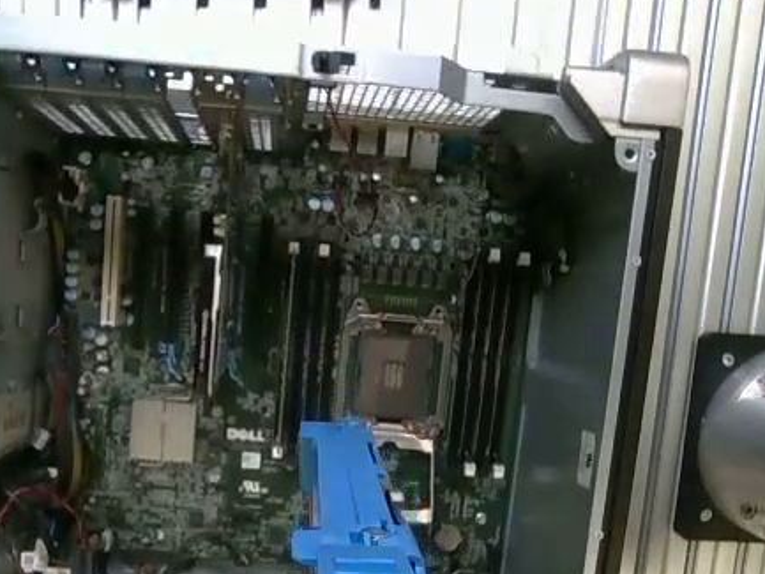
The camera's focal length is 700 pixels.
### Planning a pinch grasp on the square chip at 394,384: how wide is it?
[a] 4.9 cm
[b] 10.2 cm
[a]

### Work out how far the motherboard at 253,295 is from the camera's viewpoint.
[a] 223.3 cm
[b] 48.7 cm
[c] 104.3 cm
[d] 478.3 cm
[b]

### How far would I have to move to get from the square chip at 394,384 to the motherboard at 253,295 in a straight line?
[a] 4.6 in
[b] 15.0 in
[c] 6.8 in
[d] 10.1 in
[a]

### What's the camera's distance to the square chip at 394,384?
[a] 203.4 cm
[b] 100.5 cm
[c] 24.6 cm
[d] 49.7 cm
[d]

